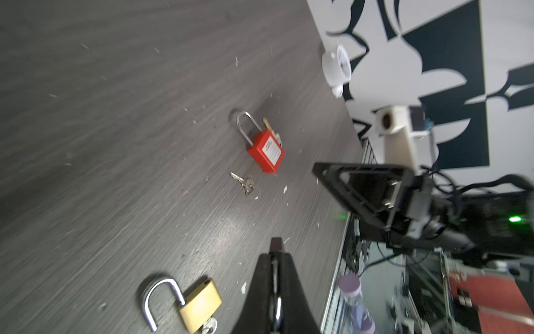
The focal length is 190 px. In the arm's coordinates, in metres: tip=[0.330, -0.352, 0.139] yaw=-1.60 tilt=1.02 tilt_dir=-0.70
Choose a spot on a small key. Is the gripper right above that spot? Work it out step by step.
Small key: at (247, 183)
Where the gripper would land: (178, 243)
Error right in the picture: about 0.078 m
Error up in the picture: about 0.061 m
Picture right, in the arm's axes = (cos(yaw), sin(yaw)) = (cos(-1.60), sin(-1.60)) = (-0.029, -1.000)
Picture up, in the arm's axes = (-sin(yaw), cos(yaw)) = (1.000, -0.029)
Move = error right * picture right + error up * picture up = 0.078 * (-0.029, -1.000) + 0.061 * (1.000, -0.029) = (0.059, -0.080) m
Goal = tip + move = (0.330, -0.352) + (0.059, -0.080) = (0.389, -0.432) m
Length of the move = sqrt(0.059^2 + (-0.080)^2) = 0.099 m
Lined up (within 0.02 m)? 0.099 >= 0.02, so no
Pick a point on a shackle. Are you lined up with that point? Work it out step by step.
Shackle: at (164, 279)
Where the gripper would land: (178, 243)
Error right in the picture: about -0.009 m
Error up in the picture: about -0.026 m
Picture right, in the arm's axes = (cos(yaw), sin(yaw)) = (cos(-1.60), sin(-1.60)) = (-0.029, -1.000)
Picture up, in the arm's axes = (-sin(yaw), cos(yaw)) = (1.000, -0.029)
Move = error right * picture right + error up * picture up = -0.009 * (-0.029, -1.000) + (-0.026) * (1.000, -0.029) = (-0.026, 0.010) m
Goal = tip + move = (0.330, -0.352) + (-0.026, 0.010) = (0.304, -0.342) m
Length of the move = sqrt((-0.026)^2 + 0.010^2) = 0.028 m
Lined up (within 0.02 m)? 0.028 >= 0.02, so no
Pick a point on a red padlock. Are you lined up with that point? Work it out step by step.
Red padlock: at (266, 151)
Where the gripper would land: (178, 243)
Error right in the picture: about 0.092 m
Error up in the picture: about 0.101 m
Picture right, in the arm's axes = (cos(yaw), sin(yaw)) = (cos(-1.60), sin(-1.60)) = (-0.029, -1.000)
Picture up, in the arm's axes = (-sin(yaw), cos(yaw)) = (1.000, -0.029)
Move = error right * picture right + error up * picture up = 0.092 * (-0.029, -1.000) + 0.101 * (1.000, -0.029) = (0.098, -0.095) m
Goal = tip + move = (0.330, -0.352) + (0.098, -0.095) = (0.428, -0.447) m
Length of the move = sqrt(0.098^2 + (-0.095)^2) = 0.136 m
Lined up (within 0.02 m)? 0.136 >= 0.02, so no
